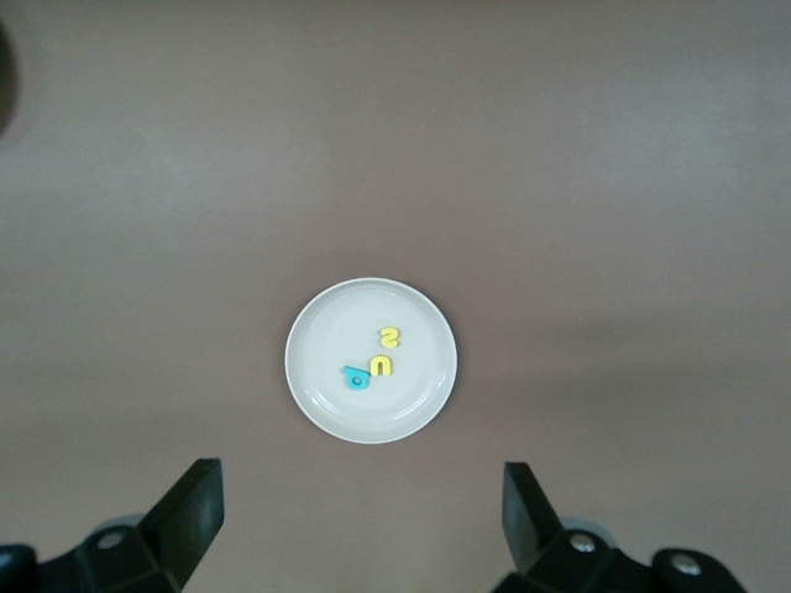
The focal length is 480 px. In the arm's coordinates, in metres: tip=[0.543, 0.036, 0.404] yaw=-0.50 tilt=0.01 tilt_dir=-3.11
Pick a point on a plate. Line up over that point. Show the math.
Plate: pixel (372, 345)
Going straight down, the gripper lands at: (388, 308)
Gap right in the picture ≈ -0.019 m
Gap up in the picture ≈ -0.044 m
Picture right, in the arm's axes = (cos(yaw), sin(yaw)) = (cos(-0.50), sin(-0.50)) = (0.878, -0.479)
Picture up, in the arm's axes = (-sin(yaw), cos(yaw)) = (0.479, 0.878)
Move = gap right × picture right + gap up × picture up = -0.019 × (0.878, -0.479) + (-0.044) × (0.479, 0.878) = (-0.038, -0.030) m
Target = tip + move = (0.543, 0.036) + (-0.038, -0.030) = (0.505, 0.006) m
Length of the move = √((-0.038)² + (-0.030)²) = 0.048 m
Lined up before moving (within 0.02 m)? 0.048 ≥ 0.02, so no
